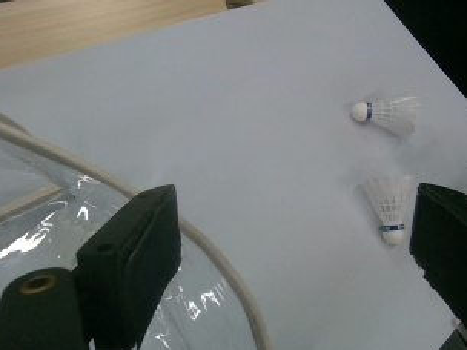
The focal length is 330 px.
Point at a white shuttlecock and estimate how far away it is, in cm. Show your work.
Position in the image: (387, 189)
Edges: (388, 175), (388, 243)
Apparent span = 243 - 175 = 68 px
True span ≈ 8.0 cm
Distance = focal length * true span / apparent span = 330 * 8.0 / 68 = 38.8 cm
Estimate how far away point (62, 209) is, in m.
0.301
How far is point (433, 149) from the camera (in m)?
0.484
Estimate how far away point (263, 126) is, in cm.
40.5
